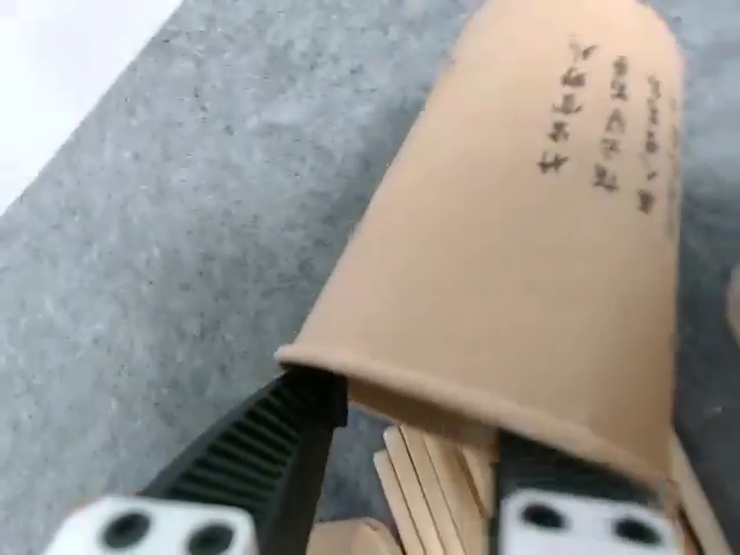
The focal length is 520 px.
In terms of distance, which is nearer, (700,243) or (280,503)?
(280,503)

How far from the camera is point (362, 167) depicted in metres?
0.166

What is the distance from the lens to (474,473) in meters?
0.146

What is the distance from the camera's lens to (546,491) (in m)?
0.078

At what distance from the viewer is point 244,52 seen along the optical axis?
18.5 centimetres

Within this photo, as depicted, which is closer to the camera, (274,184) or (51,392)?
(274,184)

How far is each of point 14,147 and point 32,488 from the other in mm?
146

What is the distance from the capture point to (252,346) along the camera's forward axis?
0.590 feet

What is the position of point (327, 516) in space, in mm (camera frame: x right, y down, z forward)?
(-13, 75, 165)

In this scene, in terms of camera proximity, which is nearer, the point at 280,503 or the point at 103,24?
the point at 280,503

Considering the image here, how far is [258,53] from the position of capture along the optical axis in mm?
182

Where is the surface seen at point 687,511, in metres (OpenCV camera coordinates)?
(0.077, 0.056, 0.126)

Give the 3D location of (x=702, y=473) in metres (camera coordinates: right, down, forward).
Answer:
(0.080, 0.047, 0.126)

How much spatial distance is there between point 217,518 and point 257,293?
11.1cm

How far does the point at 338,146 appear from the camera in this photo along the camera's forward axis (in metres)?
0.169

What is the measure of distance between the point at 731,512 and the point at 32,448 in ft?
0.822

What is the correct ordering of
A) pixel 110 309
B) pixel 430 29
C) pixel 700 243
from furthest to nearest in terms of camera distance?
pixel 110 309, pixel 430 29, pixel 700 243

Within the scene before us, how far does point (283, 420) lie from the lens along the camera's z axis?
10.2 centimetres

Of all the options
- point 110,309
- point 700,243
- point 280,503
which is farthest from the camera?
point 110,309

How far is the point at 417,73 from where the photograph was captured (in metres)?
0.159

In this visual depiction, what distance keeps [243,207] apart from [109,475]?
0.118 m

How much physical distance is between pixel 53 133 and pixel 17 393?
11.4 centimetres

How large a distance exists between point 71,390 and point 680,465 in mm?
216
